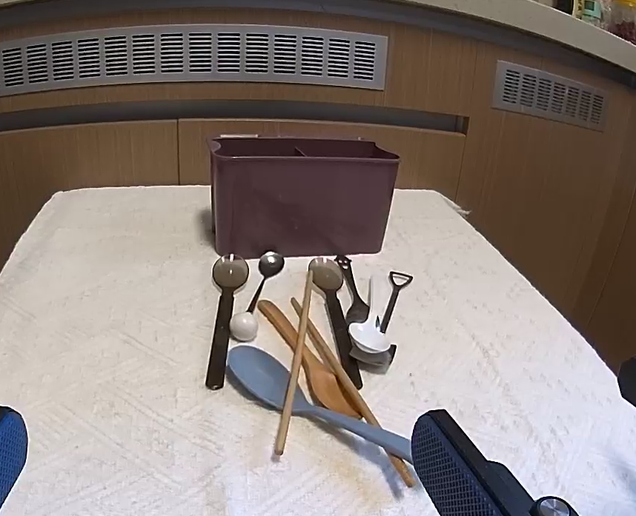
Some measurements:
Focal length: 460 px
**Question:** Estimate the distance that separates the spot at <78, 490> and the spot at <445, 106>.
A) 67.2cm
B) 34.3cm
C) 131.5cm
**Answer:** A) 67.2cm

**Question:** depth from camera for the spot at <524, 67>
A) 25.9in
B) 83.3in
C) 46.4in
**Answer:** A) 25.9in

